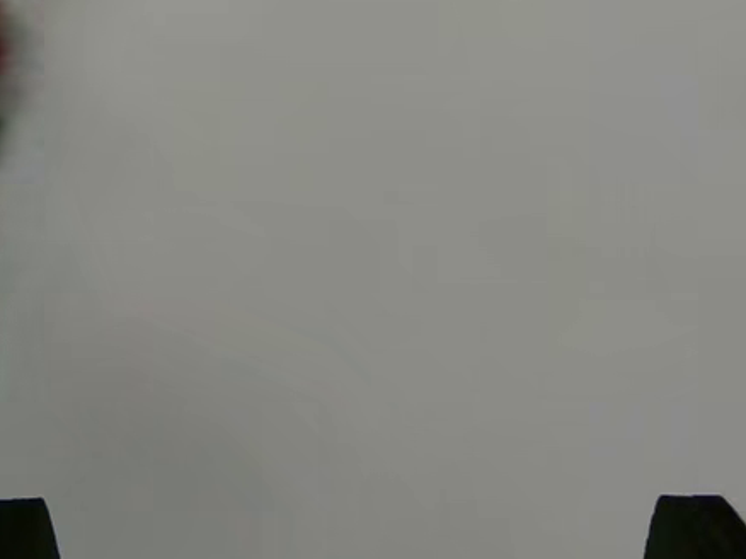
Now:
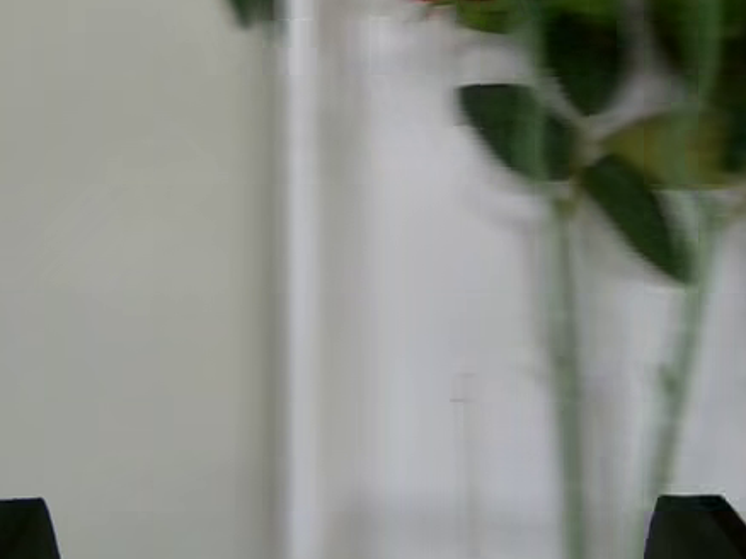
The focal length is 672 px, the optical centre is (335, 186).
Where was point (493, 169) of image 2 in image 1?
out of view
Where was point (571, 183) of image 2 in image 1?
out of view
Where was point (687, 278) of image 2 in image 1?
out of view
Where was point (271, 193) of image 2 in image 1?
out of view
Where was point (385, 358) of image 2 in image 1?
out of view
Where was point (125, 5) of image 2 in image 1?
[683, 346]
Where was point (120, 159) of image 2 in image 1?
[618, 513]
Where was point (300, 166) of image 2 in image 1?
out of view
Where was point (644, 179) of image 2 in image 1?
out of view
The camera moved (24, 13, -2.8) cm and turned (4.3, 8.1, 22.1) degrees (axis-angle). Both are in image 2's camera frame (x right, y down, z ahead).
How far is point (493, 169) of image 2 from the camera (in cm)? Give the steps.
Match in image 1: out of view, so can't triangulate
Depth: about 27.9 cm
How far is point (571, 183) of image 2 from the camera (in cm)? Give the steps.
Match in image 1: out of view, so can't triangulate
Depth: about 26.9 cm
